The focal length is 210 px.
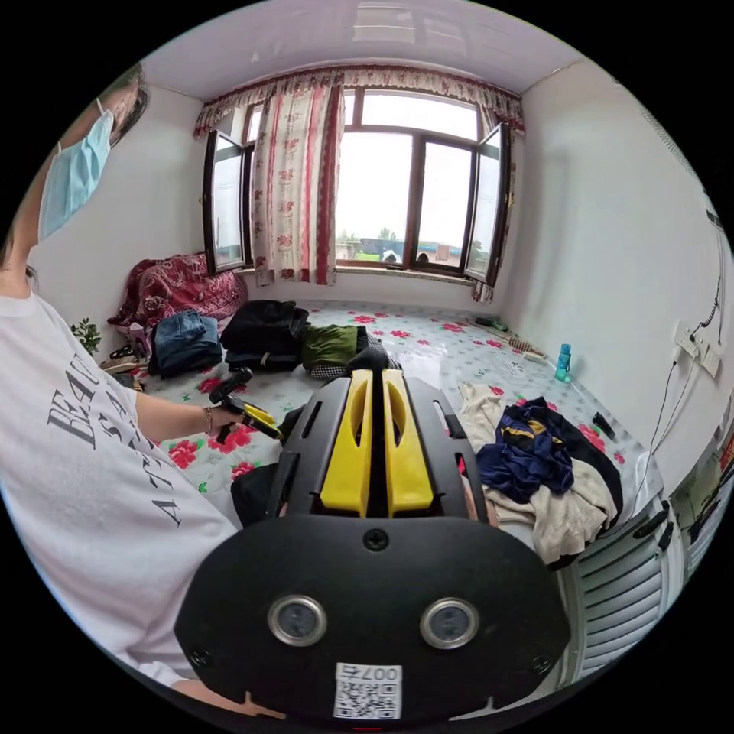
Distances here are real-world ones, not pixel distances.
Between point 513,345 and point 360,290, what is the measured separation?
163.2cm

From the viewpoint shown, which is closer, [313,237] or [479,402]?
[479,402]

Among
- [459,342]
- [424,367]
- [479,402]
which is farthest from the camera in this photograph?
[459,342]

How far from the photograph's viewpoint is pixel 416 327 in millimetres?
1856

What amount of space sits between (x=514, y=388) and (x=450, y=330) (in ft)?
2.978

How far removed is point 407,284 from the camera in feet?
7.042

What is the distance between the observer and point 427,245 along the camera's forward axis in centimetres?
215.7

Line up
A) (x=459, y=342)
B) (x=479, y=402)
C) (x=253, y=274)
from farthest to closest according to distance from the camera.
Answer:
(x=253, y=274), (x=459, y=342), (x=479, y=402)

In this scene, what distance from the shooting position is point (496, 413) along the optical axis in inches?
34.91

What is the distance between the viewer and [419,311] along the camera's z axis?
2.250m

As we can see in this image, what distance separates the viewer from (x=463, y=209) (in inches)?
74.22

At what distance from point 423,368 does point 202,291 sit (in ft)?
6.687

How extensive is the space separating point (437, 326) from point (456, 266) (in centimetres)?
98.6

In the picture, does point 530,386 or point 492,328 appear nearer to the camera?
point 530,386

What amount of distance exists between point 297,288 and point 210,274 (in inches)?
37.05

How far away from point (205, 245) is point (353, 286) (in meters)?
1.590

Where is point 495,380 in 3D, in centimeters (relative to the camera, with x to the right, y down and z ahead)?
(79.6, 4.0, 118.2)

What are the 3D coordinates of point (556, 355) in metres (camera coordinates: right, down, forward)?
(1.590, -0.154, 1.358)

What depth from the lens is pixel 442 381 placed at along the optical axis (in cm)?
113.5

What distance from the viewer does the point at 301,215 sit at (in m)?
1.741

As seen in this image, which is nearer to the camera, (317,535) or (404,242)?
(317,535)

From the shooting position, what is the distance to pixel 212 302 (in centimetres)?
171.8

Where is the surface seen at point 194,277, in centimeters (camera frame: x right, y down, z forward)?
(-160.9, -90.8, 152.0)
